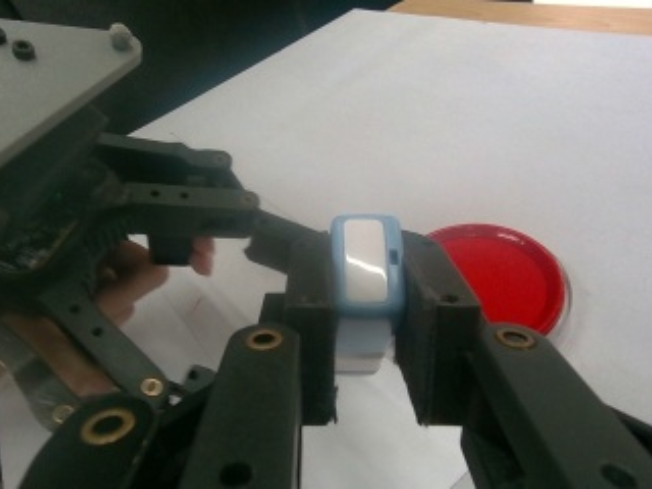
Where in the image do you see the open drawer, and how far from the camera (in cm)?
not in frame

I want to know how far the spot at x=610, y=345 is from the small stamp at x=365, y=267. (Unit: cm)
14.3

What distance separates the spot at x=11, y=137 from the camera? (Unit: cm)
10.6

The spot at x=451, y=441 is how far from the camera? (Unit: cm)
16.8

